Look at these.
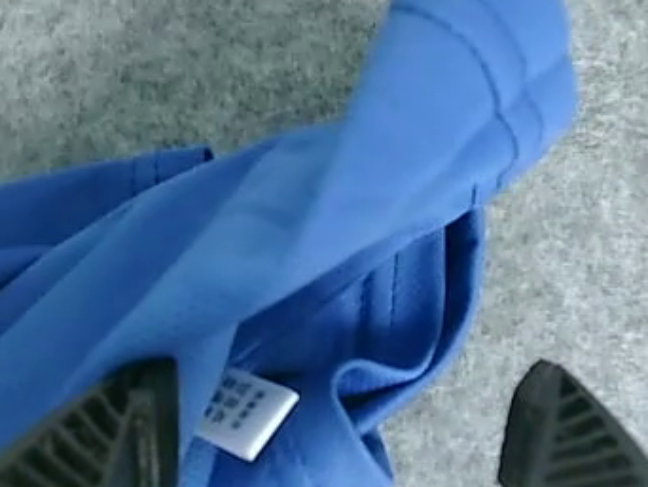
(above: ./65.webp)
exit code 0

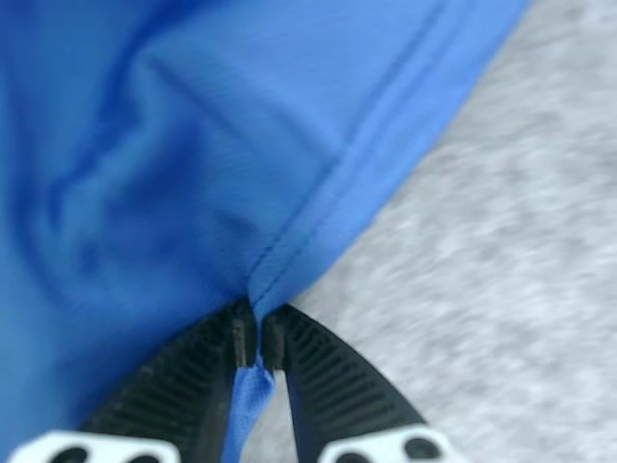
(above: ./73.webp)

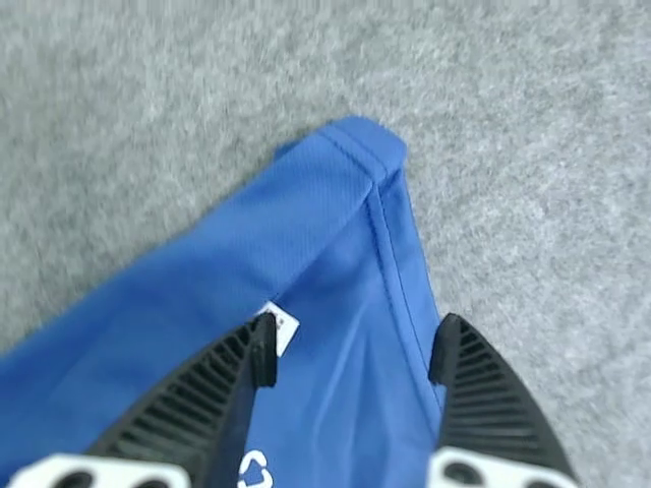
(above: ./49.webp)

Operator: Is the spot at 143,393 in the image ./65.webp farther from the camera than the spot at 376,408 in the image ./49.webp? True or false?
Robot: false
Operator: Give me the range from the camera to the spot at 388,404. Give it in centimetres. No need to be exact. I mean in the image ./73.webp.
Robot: 9 cm
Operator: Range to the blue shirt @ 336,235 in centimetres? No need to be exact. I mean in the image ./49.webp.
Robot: 17 cm
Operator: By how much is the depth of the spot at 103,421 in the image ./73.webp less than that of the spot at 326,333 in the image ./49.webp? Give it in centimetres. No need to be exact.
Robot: 10 cm
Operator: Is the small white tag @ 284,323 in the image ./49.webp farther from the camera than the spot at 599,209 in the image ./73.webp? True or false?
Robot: true
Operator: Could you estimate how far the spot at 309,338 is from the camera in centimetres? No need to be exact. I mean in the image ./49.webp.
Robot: 18 cm
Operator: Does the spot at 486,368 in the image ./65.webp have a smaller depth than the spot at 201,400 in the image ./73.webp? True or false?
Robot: false
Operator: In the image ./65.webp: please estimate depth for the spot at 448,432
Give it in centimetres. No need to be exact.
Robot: 20 cm
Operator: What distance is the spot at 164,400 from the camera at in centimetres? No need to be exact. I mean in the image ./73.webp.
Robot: 9 cm
